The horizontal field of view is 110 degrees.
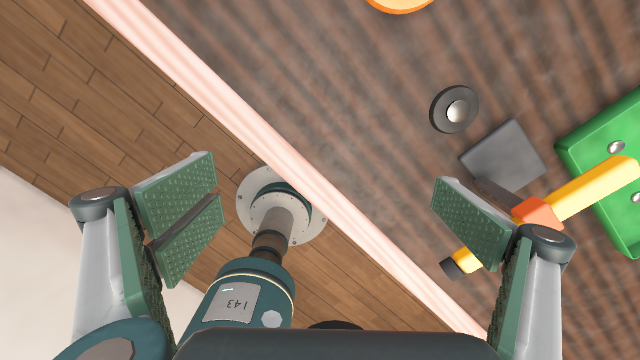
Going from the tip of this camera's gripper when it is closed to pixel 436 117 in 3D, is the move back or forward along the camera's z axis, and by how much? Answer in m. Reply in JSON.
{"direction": "forward", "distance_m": 0.256}

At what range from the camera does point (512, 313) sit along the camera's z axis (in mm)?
68

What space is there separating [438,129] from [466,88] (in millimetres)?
82

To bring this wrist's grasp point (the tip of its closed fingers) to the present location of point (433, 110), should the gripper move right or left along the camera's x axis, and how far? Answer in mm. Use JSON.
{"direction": "right", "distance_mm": 209}

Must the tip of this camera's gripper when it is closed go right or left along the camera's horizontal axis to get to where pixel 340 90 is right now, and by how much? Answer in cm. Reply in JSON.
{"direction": "right", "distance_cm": 3.4}

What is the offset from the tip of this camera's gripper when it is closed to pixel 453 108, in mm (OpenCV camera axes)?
(239, -139, 240)

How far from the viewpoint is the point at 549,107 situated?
432 millimetres

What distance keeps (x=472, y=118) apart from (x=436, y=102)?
0.256 feet

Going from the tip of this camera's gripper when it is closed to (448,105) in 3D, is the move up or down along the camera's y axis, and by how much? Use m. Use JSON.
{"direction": "up", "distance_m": 0.146}

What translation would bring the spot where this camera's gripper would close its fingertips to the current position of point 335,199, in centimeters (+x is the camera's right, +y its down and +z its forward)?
(3.1, 3.6, 33.8)

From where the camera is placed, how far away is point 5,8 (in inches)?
40.37

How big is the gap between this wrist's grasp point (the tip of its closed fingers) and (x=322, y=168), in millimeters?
316

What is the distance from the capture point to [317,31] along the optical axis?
392 millimetres

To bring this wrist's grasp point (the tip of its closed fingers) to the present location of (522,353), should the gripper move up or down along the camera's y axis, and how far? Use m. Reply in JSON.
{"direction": "down", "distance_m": 0.038}

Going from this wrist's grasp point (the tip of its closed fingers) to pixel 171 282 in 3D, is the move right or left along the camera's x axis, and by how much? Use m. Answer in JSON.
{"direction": "left", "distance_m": 0.086}

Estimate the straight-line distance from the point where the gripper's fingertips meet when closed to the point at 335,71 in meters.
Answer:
0.317

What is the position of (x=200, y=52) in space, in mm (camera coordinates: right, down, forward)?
(-214, -229, 408)

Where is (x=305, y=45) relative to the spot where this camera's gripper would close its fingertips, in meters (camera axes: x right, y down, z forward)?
(-0.030, -0.245, 0.225)

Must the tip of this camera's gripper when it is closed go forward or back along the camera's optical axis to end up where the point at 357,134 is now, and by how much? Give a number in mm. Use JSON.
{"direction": "forward", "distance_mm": 284}

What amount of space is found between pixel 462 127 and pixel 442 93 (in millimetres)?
78
